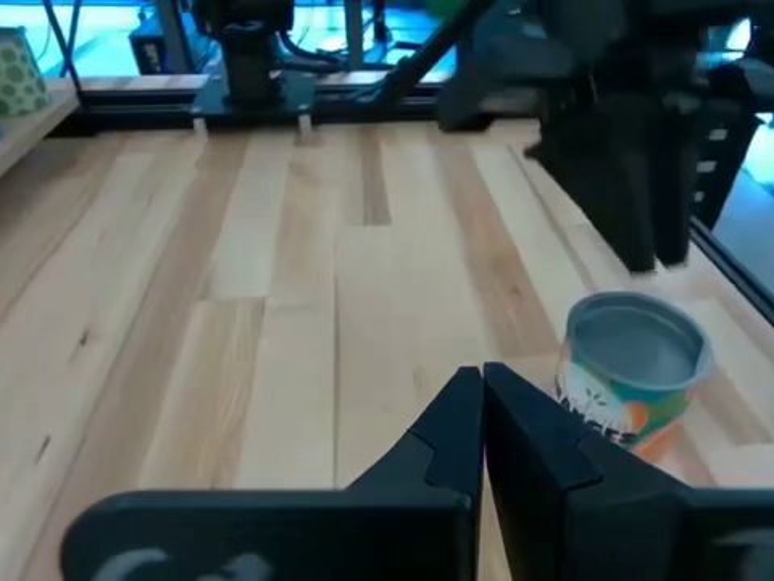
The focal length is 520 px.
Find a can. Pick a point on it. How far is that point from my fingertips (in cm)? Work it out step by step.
Where the fingertips would meet: at (479, 387), depth ≈ 11.0 cm
Can: at (636, 360), depth ≈ 23.8 cm
Forward = object depth − fingertip depth = 23.8 − 11.0 = 12.8 cm
Right of the fingertips ≈ 8.4 cm
Down from the fingertips ≈ 1.1 cm
Straight-line distance = √(forward² + right² + down²) = √(12.8² + 8.4² + 1.1²) = 15.3 cm
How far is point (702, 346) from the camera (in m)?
0.231
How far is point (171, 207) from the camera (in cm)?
41.9
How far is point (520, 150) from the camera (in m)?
0.521
